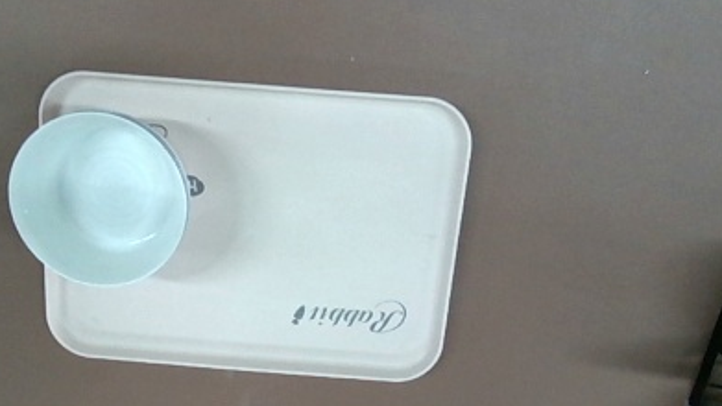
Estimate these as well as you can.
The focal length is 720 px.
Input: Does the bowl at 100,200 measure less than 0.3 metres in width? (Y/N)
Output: Y
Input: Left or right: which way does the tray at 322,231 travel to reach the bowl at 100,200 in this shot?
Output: left
